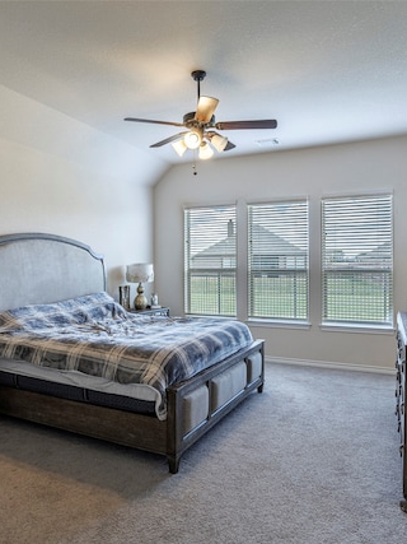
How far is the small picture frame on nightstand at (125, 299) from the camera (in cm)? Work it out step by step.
Edges: (126, 284), (126, 310)
Physical span: about 35.5 cm
Span in the image = 310 - 284 = 26 px
Focal length: about 420 px
Depth = focal length * physical span / span in the image = 420 * 35.5 / 26 = 573.5 cm
